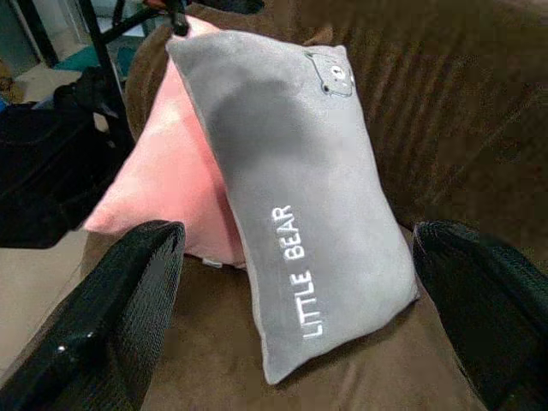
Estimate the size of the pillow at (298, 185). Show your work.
Actual size ~ 31.6 cm
Opposite edges: (254, 35), (345, 341)
Apparent size = sqrt((345 - 254)**2 + (341 - 35)**2) = 319 px
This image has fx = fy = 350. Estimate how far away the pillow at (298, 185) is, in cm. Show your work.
Depth = focal length * actual size / apparent size = 350 * 31.6 / 319 = 34.7 cm
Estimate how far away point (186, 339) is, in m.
0.444
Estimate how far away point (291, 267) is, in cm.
33.1
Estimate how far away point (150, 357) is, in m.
0.077
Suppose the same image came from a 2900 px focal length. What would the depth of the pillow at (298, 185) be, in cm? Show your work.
Depth = focal length * actual size / apparent size = 2900 * 31.6 / 319 = 287.3 cm
